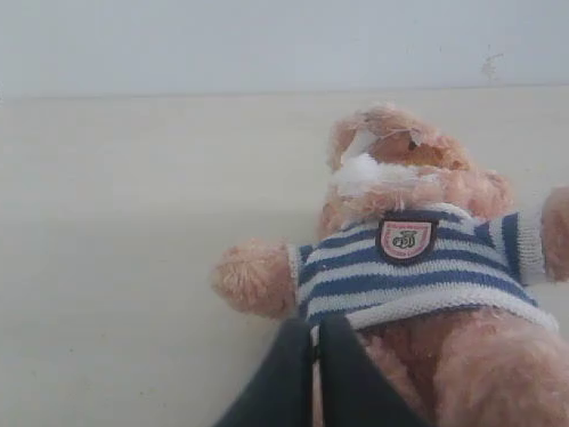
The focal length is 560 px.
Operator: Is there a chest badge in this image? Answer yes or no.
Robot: yes
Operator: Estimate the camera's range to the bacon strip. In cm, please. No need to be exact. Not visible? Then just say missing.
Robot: missing
